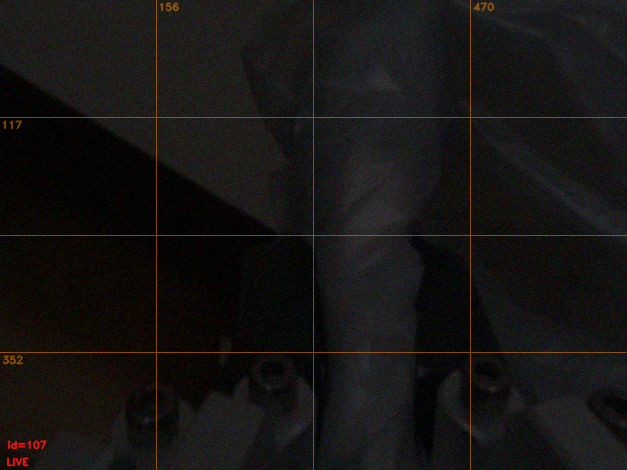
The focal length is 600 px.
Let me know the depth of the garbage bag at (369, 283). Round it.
4 inches.
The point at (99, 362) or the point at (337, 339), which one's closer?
The point at (337, 339).
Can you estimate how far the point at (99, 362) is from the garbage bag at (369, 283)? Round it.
15 inches.
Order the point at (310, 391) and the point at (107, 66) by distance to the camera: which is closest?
The point at (310, 391).
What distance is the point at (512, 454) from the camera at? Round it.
3 inches.
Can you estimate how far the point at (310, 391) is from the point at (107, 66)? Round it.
7 inches.
